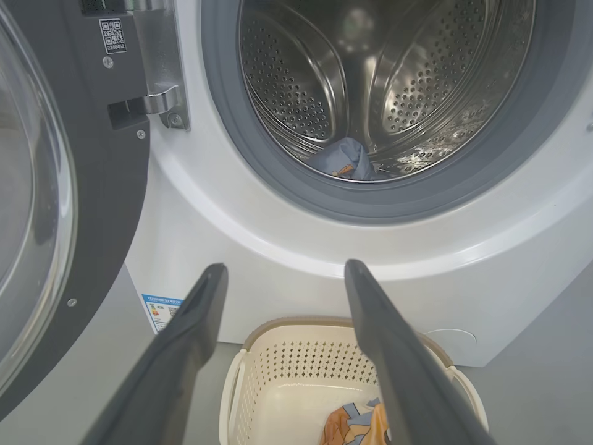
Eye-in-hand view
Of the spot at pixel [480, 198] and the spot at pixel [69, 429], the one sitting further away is the spot at pixel [69, 429].
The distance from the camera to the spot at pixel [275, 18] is 48.9 cm.
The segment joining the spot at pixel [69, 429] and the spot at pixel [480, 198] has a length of 61.1 cm.
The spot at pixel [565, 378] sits 53.2 cm from the camera.
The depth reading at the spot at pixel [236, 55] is 24.9 cm.
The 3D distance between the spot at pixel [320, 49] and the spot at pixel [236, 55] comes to 32.6 cm.
